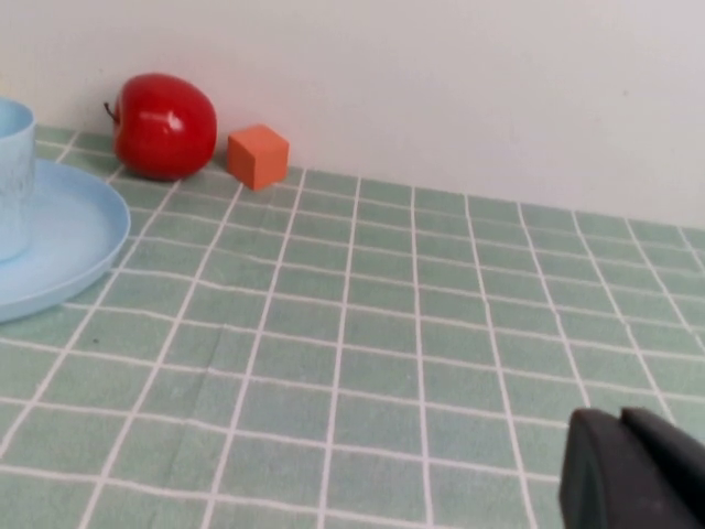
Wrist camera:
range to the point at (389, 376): 39 cm
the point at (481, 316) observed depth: 46 cm
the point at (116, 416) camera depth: 33 cm
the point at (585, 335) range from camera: 46 cm
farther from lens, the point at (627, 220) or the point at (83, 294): the point at (627, 220)
